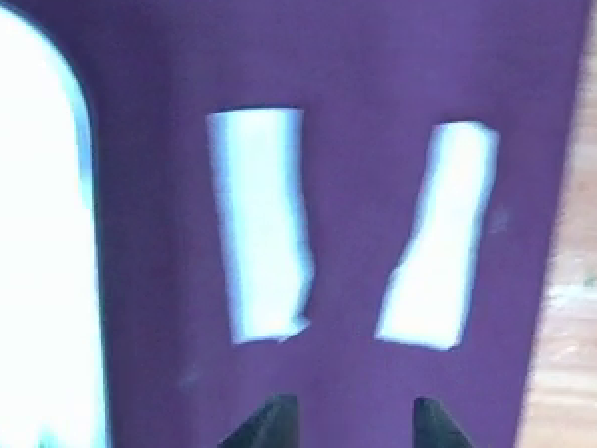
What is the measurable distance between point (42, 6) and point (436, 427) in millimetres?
167

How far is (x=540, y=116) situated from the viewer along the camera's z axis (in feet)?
0.734

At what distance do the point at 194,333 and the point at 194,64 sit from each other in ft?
0.268

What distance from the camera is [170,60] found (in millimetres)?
228

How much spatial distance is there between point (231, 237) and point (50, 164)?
0.183 ft

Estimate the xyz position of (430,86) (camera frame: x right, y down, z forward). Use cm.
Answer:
(3.8, -3.9, 22.4)

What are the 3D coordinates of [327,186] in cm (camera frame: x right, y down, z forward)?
(0.9, -1.1, 23.3)

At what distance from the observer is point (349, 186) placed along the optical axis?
0.233 metres

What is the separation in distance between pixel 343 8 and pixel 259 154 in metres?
0.047

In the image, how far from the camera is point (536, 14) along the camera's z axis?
0.217 meters

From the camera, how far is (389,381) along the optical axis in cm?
24.8

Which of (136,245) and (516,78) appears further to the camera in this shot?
(136,245)

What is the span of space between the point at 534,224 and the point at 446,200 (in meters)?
0.028

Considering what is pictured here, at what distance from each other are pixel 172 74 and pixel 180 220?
42mm

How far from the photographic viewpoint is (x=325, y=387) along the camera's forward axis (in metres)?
0.250

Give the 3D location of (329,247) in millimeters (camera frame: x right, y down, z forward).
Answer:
(10, 8, 238)

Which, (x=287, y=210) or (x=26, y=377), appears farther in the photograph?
(x=26, y=377)

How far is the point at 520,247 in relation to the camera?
234 millimetres

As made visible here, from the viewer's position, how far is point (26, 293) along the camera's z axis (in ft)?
0.819

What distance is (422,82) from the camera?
0.224 m
